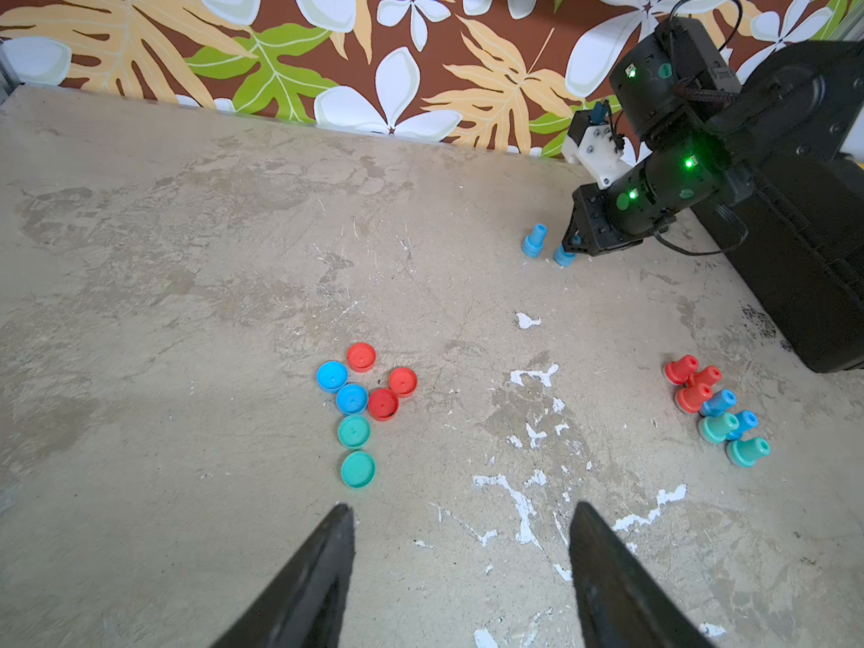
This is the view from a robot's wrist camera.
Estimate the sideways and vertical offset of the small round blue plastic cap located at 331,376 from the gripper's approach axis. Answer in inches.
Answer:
Left by 4.6 in, down by 3.9 in.
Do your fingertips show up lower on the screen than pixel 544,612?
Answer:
No.
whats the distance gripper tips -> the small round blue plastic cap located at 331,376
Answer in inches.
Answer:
10.0 in.
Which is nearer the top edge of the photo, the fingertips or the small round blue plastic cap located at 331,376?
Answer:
The small round blue plastic cap located at 331,376.
